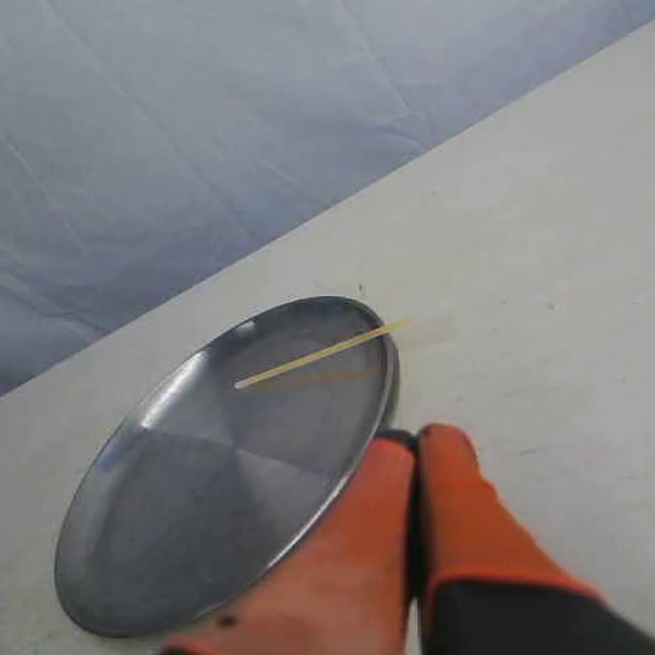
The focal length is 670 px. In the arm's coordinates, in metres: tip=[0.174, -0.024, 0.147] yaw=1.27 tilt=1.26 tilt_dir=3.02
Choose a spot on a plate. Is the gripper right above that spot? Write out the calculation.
Plate: pixel (216, 504)
Spot straight below the gripper: below the image
Error right in the image ≈ -0.238 m
Error up in the image ≈ 0.168 m
Image right, in the arm's axes = (cos(yaw), sin(yaw)) = (cos(1.27), sin(1.27)) = (0.296, 0.955)
Image up, in the arm's axes = (-sin(yaw), cos(yaw)) = (-0.955, 0.296)
Move = error right × image right + error up × image up = -0.238 × (0.296, 0.955) + 0.168 × (-0.955, 0.296) = (-0.231, -0.178) m
New position = tip + move = (0.174, -0.024) + (-0.231, -0.178) = (-0.057, -0.202) m
Distance to move = √((-0.231)² + (-0.178)²) = 0.292 m
Lined up (within 0.02 m)? 0.292 ≥ 0.02, so no
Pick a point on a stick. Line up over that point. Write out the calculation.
Stick: pixel (322, 355)
Spot straight below the gripper: below the image
Error right in the image ≈ -0.176 m
Error up in the image ≈ 0.273 m
Image right, in the arm's axes = (cos(yaw), sin(yaw)) = (cos(1.27), sin(1.27)) = (0.296, 0.955)
Image up, in the arm's axes = (-sin(yaw), cos(yaw)) = (-0.955, 0.296)
Move = error right × image right + error up × image up = -0.176 × (0.296, 0.955) + 0.273 × (-0.955, 0.296) = (-0.313, -0.087) m
New position = tip + move = (0.174, -0.024) + (-0.313, -0.087) = (-0.139, -0.111) m
Distance to move = √((-0.313)² + (-0.087)²) = 0.325 m
Lined up already (within 0.02 m)? 0.325 ≥ 0.02, so no
